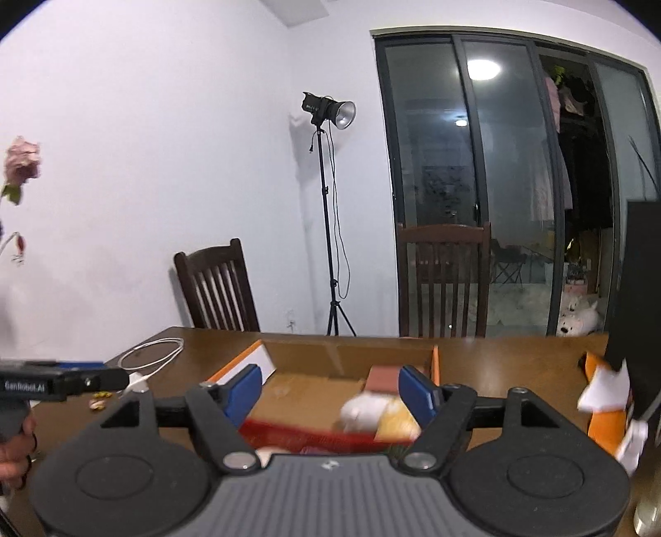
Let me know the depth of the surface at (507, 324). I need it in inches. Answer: 76.3 in.
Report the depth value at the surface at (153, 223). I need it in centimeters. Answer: 82.7 cm.
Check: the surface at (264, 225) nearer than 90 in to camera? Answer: Yes.
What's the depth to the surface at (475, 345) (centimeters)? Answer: 59.5 cm.
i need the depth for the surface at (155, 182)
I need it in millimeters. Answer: 813 mm.
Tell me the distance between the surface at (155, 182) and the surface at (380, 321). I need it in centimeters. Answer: 160.3 cm.
